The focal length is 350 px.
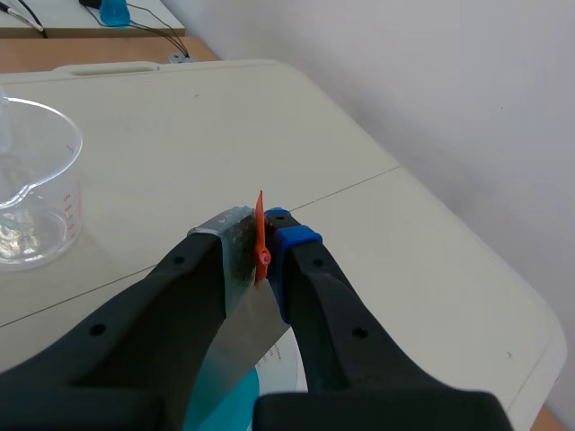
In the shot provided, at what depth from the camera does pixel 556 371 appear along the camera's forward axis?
1.143 ft

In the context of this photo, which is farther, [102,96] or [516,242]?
[516,242]

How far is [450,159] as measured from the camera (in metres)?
0.570

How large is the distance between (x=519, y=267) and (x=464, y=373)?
312 millimetres

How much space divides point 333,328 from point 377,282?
0.293 meters

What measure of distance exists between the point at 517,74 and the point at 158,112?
46.3 centimetres

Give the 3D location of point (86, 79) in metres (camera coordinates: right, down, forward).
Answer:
(-0.230, -0.150, 0.387)

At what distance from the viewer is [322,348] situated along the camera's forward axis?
0.070 metres

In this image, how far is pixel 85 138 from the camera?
0.342 m

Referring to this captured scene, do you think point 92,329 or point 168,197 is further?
point 168,197

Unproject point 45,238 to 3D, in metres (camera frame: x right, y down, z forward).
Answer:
(-0.166, 0.017, 0.232)

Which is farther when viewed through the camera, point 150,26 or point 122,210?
point 150,26

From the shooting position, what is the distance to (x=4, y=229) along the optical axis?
206 millimetres

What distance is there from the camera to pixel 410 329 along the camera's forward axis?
0.324 metres

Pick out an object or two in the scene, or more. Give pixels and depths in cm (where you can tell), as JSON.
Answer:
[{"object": "blue liquid", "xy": [231, 402]}, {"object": "plate", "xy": [282, 366], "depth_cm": 20.0}, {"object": "orange handle", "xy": [259, 239]}]

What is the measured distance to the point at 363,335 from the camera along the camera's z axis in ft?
0.219

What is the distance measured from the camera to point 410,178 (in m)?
0.475
